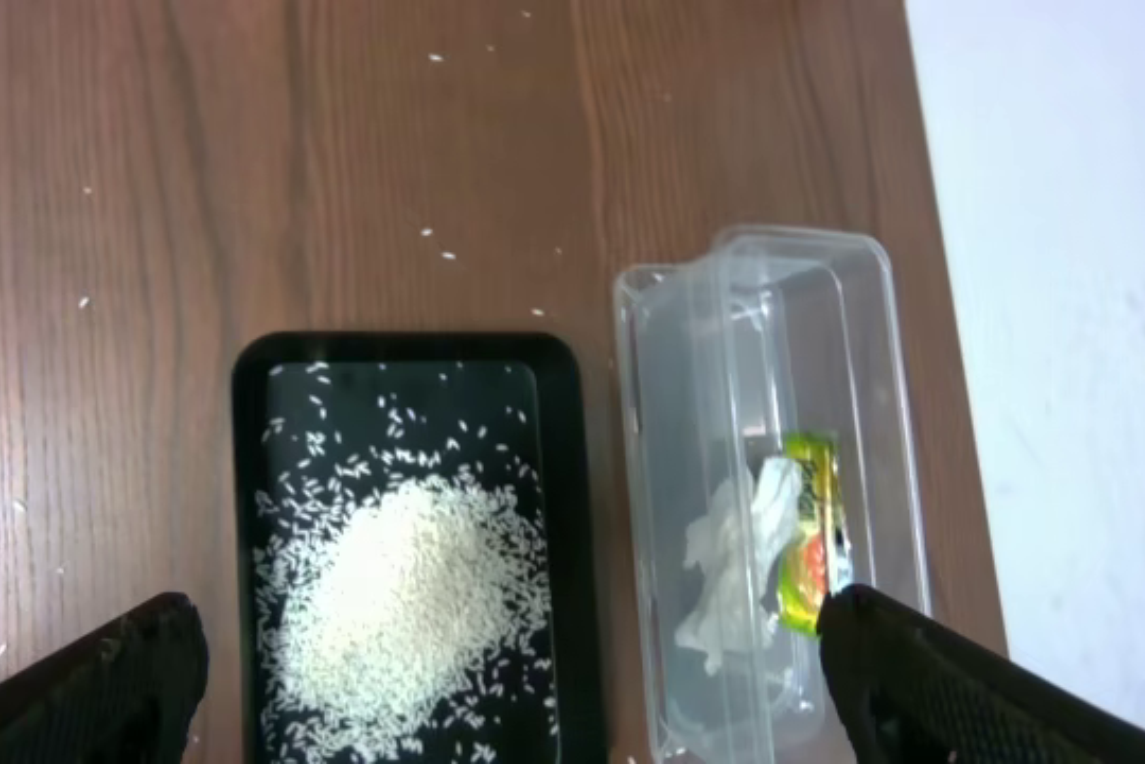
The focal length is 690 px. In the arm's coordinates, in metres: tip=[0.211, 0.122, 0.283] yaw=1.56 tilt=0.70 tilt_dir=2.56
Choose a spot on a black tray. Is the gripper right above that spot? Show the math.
Black tray: pixel (509, 370)
Spot straight below the gripper: (274, 507)
Offset right in the picture ≈ 0.133 m
Offset up in the picture ≈ 0.080 m
Picture right, in the arm's axes = (cos(yaw), sin(yaw)) = (cos(1.56), sin(1.56)) = (0.011, 1.000)
Picture up, in the arm's axes = (-sin(yaw), cos(yaw)) = (-1.000, 0.011)
Move = offset right · picture right + offset up · picture up = 0.133 · (0.011, 1.000) + 0.080 · (-1.000, 0.011) = (-0.079, 0.134) m
New position = tip + move = (0.211, 0.122) + (-0.079, 0.134) = (0.132, 0.256) m
Length of the move = √((-0.079)² + 0.134²) = 0.156 m
Lined up (within 0.02 m)? 0.156 ≥ 0.02, so no
